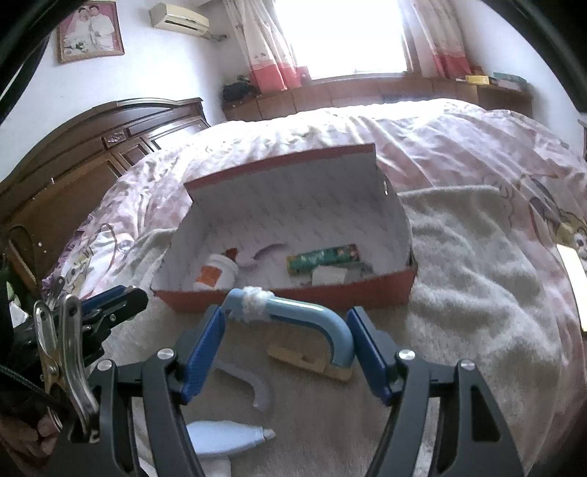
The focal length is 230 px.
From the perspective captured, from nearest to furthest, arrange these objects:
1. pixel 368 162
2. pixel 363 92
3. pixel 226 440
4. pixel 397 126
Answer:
pixel 226 440, pixel 368 162, pixel 397 126, pixel 363 92

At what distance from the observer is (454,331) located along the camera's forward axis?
5.83 inches

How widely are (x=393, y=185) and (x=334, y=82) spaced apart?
2.125 m

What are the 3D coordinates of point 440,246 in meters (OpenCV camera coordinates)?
(0.179, -0.005, 0.212)

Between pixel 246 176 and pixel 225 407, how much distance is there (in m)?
0.276

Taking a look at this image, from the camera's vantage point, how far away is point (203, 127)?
5.410ft

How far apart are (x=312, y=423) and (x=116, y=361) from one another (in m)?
0.262

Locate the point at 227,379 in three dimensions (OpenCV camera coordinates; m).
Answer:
(-0.054, 0.123, 0.185)

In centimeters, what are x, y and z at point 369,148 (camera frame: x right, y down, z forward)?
(10.2, -12.2, 23.4)

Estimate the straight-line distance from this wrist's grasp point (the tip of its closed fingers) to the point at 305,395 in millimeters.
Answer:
90

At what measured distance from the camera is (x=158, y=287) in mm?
242

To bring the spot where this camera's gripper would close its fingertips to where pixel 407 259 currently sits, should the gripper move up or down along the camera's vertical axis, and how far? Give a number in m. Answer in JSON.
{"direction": "up", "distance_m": 0.029}

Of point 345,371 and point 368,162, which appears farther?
point 368,162

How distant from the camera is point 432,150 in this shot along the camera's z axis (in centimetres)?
31.4

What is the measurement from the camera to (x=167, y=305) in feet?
0.898

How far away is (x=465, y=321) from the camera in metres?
0.147

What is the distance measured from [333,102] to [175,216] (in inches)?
83.72

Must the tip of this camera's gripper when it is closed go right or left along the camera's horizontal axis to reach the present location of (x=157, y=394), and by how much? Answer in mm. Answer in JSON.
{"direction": "left", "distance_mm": 40}

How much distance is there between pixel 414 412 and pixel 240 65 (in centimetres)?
303.4

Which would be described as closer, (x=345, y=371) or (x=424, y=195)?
(x=345, y=371)

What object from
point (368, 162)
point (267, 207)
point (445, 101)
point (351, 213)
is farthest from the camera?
point (445, 101)

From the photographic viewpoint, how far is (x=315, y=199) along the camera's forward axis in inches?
12.10

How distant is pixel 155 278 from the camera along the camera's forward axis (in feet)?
0.788

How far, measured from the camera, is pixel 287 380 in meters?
0.172

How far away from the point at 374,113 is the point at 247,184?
0.954 m

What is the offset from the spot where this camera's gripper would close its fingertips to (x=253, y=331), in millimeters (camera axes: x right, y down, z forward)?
(-32, 44, 86)

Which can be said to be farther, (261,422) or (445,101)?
(445,101)
